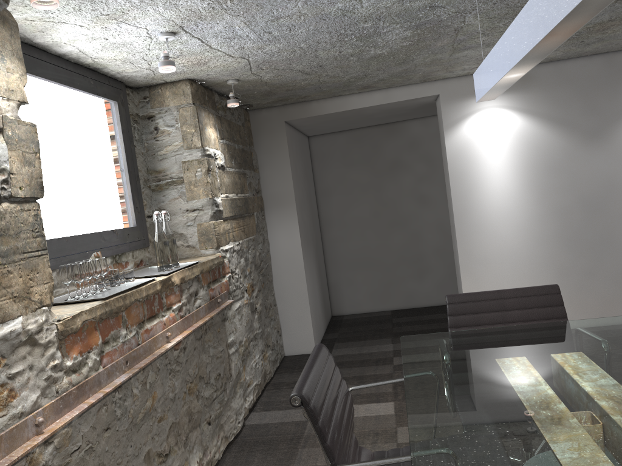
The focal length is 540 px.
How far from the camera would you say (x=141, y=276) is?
2521mm

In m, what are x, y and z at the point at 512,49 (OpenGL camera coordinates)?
(0.56, 0.51, -1.50)

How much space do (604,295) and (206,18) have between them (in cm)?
373

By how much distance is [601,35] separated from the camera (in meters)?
3.57

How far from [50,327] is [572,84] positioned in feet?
13.4

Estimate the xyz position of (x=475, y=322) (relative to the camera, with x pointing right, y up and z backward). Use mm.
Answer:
(701, -382, -2299)

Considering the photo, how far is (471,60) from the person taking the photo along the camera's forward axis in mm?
3790

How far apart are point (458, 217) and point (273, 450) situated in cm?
243

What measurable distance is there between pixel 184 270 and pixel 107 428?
0.95 meters

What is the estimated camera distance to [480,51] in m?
3.55

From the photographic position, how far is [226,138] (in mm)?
3786

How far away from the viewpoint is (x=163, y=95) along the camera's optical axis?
327cm

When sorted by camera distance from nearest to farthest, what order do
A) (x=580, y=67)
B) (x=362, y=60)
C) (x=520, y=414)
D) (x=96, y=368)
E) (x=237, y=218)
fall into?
(x=520, y=414) < (x=96, y=368) < (x=362, y=60) < (x=237, y=218) < (x=580, y=67)

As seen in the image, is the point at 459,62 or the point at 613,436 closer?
the point at 613,436

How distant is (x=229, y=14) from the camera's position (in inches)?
89.3

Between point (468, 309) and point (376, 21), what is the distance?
4.75 ft

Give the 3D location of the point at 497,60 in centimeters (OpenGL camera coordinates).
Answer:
(59, 55, -170)

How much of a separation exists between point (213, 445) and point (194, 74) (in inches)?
82.0

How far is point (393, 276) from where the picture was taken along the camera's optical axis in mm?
5896

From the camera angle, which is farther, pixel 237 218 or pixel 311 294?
pixel 311 294

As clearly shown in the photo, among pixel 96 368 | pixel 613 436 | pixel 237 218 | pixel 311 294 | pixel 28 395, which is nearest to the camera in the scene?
pixel 613 436

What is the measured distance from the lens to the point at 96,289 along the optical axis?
2215 mm

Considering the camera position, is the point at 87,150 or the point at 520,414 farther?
the point at 87,150
